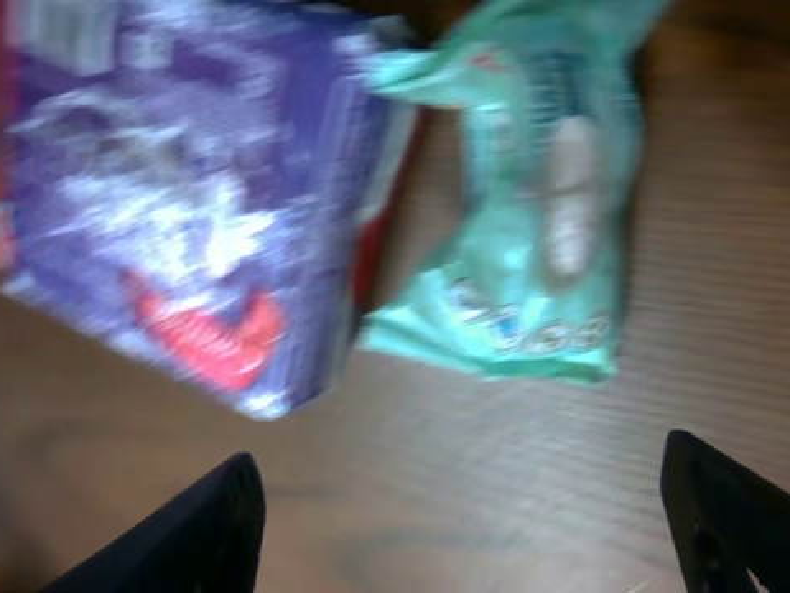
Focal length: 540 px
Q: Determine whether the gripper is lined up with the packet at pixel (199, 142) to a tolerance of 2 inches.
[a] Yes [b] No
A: [b] No
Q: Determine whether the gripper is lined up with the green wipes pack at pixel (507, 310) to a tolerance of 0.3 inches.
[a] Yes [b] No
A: [b] No
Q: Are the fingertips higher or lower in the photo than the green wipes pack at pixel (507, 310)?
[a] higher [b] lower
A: [b] lower
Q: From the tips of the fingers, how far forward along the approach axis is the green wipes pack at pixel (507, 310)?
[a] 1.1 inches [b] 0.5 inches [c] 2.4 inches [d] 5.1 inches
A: [c] 2.4 inches
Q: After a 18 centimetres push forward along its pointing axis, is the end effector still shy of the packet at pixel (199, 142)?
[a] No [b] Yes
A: [a] No
